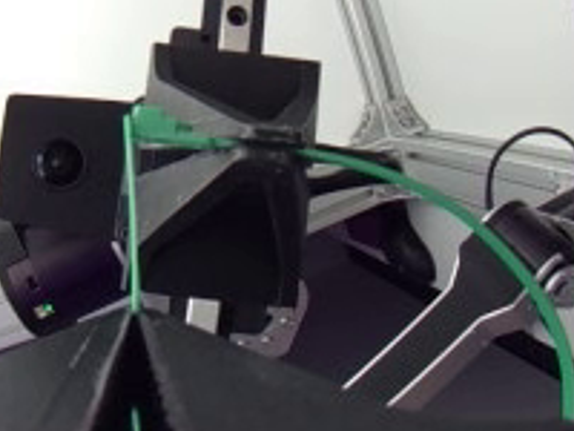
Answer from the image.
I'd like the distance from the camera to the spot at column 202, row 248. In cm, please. Roughly 16.9 cm.
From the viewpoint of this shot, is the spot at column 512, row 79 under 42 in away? Yes
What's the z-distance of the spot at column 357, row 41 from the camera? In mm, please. Looks like 804 mm.
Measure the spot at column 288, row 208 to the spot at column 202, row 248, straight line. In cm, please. I'd say 4.2 cm.
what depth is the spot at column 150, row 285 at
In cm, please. The spot at column 150, row 285 sits about 17.4 cm away.
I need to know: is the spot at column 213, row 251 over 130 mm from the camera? Yes
